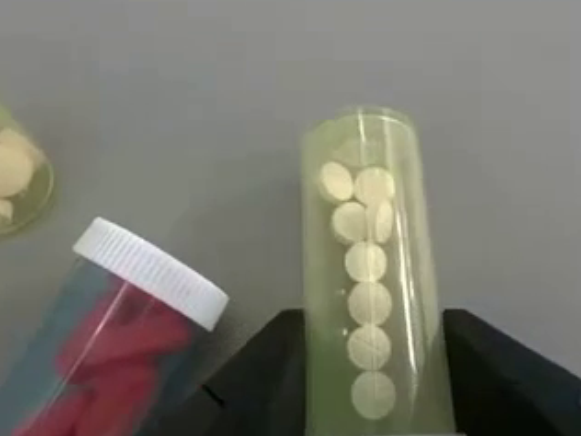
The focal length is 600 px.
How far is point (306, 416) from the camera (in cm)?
9.2
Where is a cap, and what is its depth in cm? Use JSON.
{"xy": [107, 245], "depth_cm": 8.9}
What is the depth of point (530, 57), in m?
0.131
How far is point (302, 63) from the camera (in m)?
0.131
